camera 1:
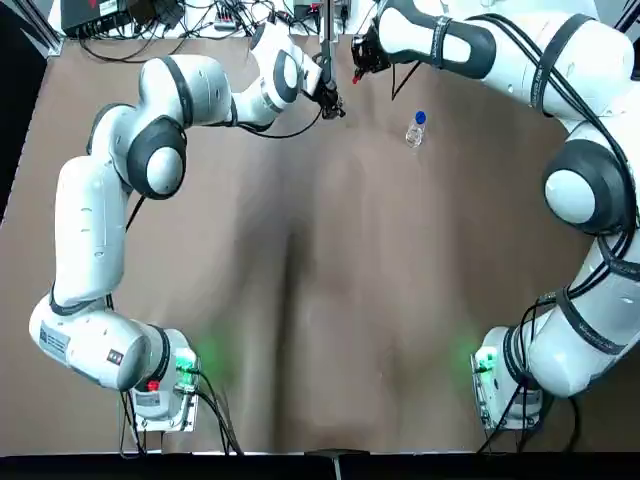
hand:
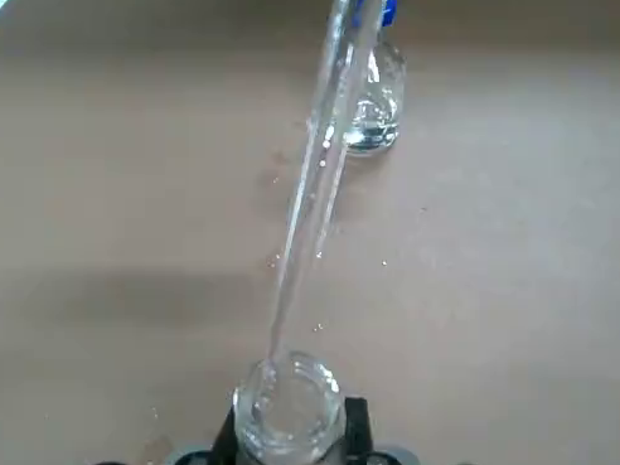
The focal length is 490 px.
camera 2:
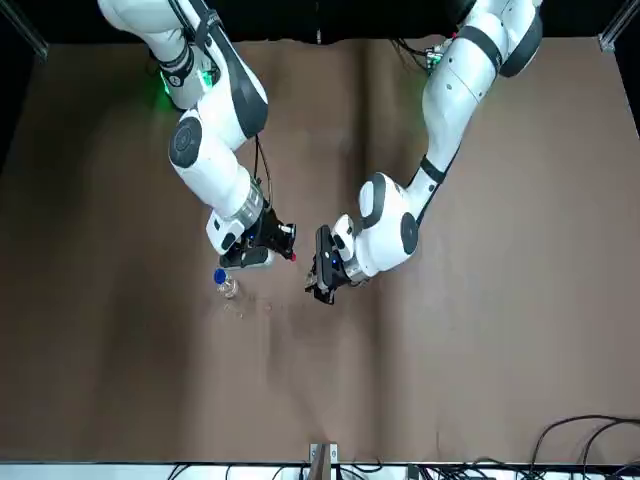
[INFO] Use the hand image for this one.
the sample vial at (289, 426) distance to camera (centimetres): 13.1
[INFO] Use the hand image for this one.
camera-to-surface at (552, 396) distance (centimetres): 26.2
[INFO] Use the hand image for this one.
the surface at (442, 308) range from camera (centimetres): 30.2
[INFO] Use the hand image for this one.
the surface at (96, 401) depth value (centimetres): 28.1
